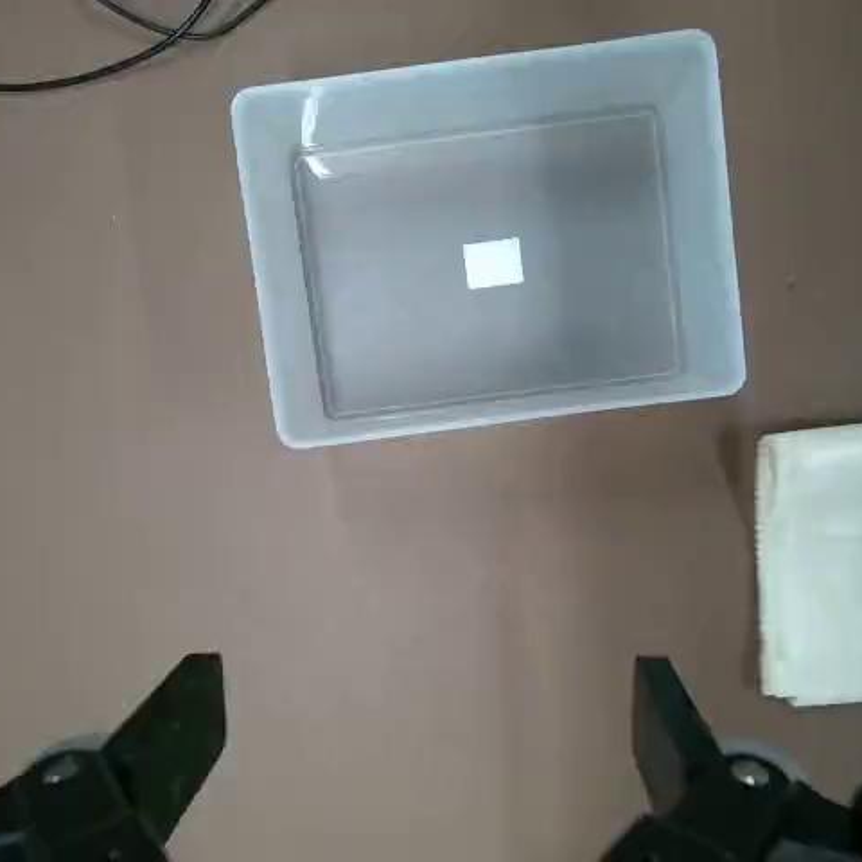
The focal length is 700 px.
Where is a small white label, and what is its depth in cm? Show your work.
Location: (492, 264)
Endpoints: (466, 267), (521, 260)
Size in the image = √((521 - 466)² + (267 - 260)²) = 55 px
Real size ≈ 4.5 cm
Distance = focal length × real size / size in the image = 700 × 4.5 / 55 = 57.3 cm
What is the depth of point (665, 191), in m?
0.561
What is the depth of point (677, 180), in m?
0.539
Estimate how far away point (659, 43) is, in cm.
46.1
